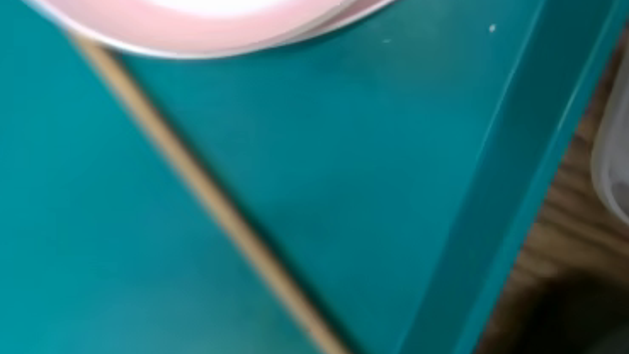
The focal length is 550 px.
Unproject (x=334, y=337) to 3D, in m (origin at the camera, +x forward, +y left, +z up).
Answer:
(0.187, -0.006, -0.054)

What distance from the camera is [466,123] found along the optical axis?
0.177 meters

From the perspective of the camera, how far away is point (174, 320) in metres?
0.189

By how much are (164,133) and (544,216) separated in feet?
0.398

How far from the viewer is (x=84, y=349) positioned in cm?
19.2

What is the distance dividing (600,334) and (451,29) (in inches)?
4.04

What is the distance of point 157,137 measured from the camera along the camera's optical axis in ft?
0.569

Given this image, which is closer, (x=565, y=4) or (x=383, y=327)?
(x=565, y=4)

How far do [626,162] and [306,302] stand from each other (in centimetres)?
10.3

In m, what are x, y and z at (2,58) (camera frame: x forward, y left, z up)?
(0.174, 0.105, 0.040)

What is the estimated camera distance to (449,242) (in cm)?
18.3

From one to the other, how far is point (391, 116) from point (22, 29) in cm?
12.4

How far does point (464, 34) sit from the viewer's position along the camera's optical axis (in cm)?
17.3

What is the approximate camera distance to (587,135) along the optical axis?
17.5cm

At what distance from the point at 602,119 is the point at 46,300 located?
0.190 meters

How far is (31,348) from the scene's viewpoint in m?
0.192

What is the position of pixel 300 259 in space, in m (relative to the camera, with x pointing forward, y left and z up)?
(0.185, 0.005, -0.028)

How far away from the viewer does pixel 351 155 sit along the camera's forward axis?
0.179m

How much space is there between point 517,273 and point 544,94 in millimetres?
56
